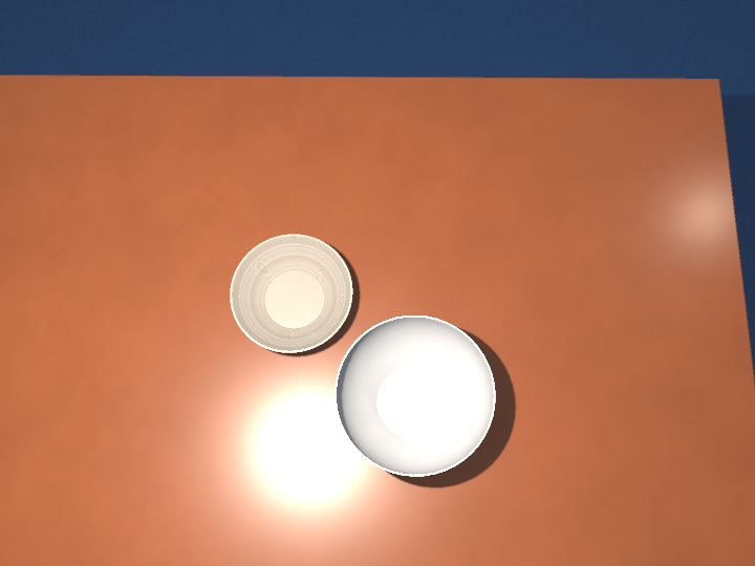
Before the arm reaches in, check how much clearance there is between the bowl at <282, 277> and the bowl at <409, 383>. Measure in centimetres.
3.1 centimeters
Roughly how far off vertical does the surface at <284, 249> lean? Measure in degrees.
46°
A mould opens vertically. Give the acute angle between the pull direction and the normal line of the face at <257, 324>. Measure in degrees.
42°
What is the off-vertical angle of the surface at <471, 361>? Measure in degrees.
22°
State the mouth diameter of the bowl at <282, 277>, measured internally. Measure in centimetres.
10.8 centimeters
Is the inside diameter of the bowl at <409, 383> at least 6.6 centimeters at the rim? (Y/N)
Y
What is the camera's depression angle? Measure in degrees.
74°
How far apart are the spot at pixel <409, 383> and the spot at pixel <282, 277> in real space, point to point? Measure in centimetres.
15.5 centimeters
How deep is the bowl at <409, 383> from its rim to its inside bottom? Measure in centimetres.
6.1 centimeters
